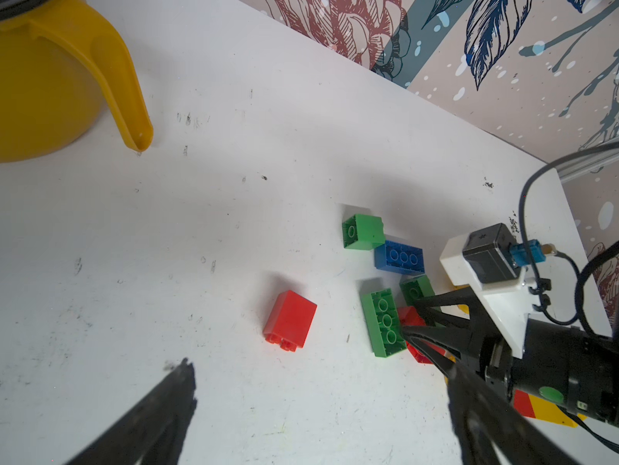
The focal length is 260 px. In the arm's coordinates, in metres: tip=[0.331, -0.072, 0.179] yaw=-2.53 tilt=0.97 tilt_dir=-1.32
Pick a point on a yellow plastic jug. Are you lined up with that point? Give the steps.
Yellow plastic jug: at (41, 57)
Where the gripper would land, going straight down: (233, 361)
Gap right in the picture ≈ -0.148 m
Gap up in the picture ≈ 0.154 m
Picture right, in the arm's axes = (cos(yaw), sin(yaw)) = (cos(-2.53), sin(-2.53)) = (-0.819, -0.574)
Picture up, in the arm's axes = (-sin(yaw), cos(yaw)) = (0.574, -0.819)
Move = gap right · picture right + gap up · picture up = -0.148 · (-0.819, -0.574) + 0.154 · (0.574, -0.819) = (0.210, -0.041) m
Goal = tip + move = (0.331, -0.072) + (0.210, -0.041) = (0.541, -0.113) m
Length of the move = √(0.210² + (-0.041)²) = 0.214 m
Lined up (within 0.02 m)? 0.214 ≥ 0.02, so no
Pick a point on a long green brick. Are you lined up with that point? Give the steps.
Long green brick: at (379, 307)
Where the gripper would land, going straight down: (233, 361)
Gap right in the picture ≈ 0.153 m
Gap up in the picture ≈ 0.050 m
Picture right, in the arm's axes = (cos(yaw), sin(yaw)) = (cos(-2.53), sin(-2.53)) = (-0.819, -0.574)
Picture up, in the arm's axes = (-sin(yaw), cos(yaw)) = (0.574, -0.819)
Move = gap right · picture right + gap up · picture up = 0.153 · (-0.819, -0.574) + 0.050 · (0.574, -0.819) = (-0.097, -0.129) m
Goal = tip + move = (0.331, -0.072) + (-0.097, -0.129) = (0.234, -0.201) m
Length of the move = √((-0.097)² + (-0.129)²) = 0.161 m
Lined up (within 0.02 m)? 0.161 ≥ 0.02, so no
